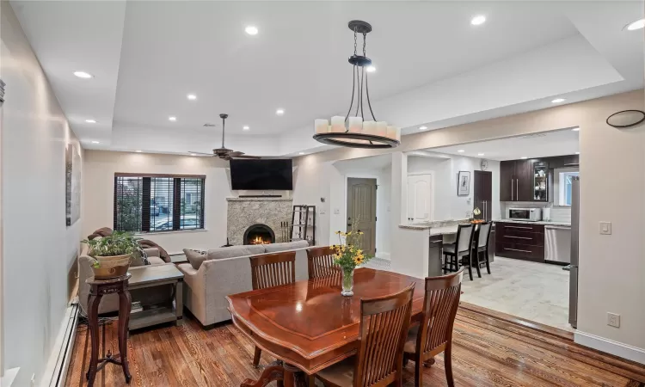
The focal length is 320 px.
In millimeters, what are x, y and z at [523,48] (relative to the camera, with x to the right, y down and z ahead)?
(1959, -1414, 3121)

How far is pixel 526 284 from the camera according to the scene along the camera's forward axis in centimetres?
546

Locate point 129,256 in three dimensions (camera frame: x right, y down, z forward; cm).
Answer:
(-157, 51, 260)

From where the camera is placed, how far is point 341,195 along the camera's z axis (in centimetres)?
709

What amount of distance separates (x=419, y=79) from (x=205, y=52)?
2500 mm

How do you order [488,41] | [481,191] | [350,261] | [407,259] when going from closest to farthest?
[350,261] < [488,41] < [407,259] < [481,191]

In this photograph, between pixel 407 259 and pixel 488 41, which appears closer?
pixel 488 41

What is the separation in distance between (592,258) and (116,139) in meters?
7.70

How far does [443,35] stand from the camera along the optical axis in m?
2.81

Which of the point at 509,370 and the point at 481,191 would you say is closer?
the point at 509,370

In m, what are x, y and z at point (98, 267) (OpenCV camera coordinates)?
(-1.74, 0.58, 2.48)

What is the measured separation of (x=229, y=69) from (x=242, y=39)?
0.77 metres

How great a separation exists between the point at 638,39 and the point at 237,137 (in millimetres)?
6968

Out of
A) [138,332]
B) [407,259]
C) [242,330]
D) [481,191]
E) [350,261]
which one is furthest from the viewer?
[481,191]

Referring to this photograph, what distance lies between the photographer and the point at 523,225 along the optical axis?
7.52 meters

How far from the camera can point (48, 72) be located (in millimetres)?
2369

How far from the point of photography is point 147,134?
21.9ft

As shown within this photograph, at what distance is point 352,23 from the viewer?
2.57 meters

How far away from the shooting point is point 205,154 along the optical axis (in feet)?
23.0

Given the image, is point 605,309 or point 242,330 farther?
point 605,309

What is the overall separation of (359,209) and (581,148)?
15.2 feet

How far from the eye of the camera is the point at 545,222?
24.2 ft

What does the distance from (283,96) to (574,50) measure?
3.36m
